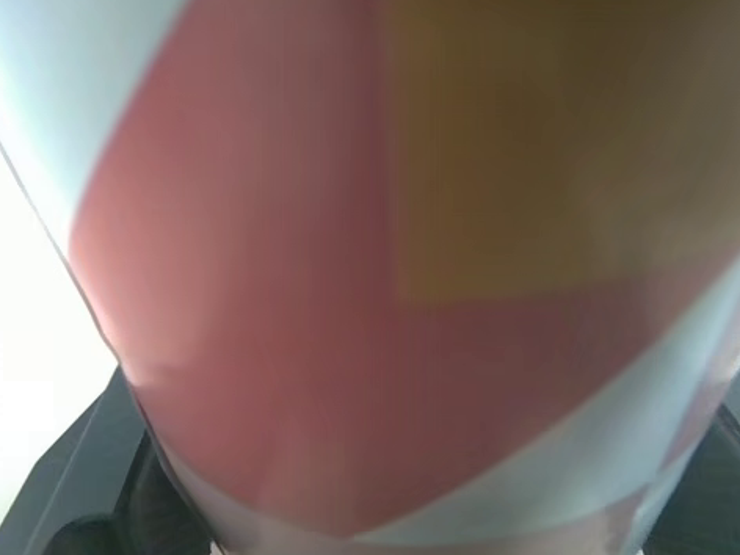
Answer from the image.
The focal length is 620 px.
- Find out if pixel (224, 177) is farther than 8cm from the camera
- No
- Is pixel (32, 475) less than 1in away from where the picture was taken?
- No
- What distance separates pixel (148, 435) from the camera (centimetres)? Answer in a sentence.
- The estimated depth of pixel (148, 435) from the camera is 6.4cm.
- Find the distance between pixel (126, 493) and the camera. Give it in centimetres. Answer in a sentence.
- Looking through the camera, pixel (126, 493) is about 5.8cm away.
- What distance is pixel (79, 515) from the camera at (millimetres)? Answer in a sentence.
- From the lens, pixel (79, 515) is about 57mm away.
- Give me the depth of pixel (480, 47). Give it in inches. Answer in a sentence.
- Pixel (480, 47) appears at a camera distance of 1.4in.
